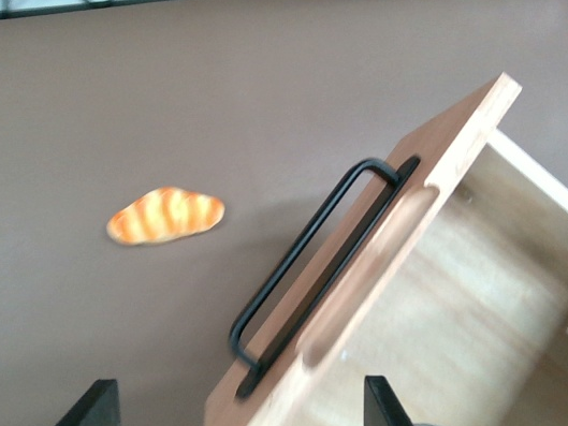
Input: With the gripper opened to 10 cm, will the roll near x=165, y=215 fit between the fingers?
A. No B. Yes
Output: B
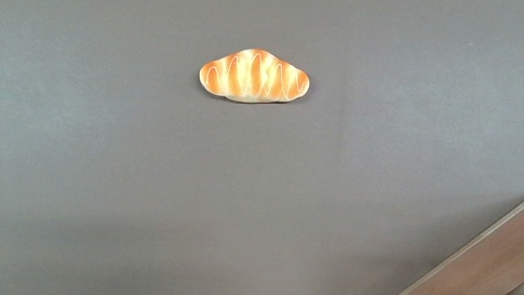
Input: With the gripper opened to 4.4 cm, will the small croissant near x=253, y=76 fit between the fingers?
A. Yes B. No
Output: B
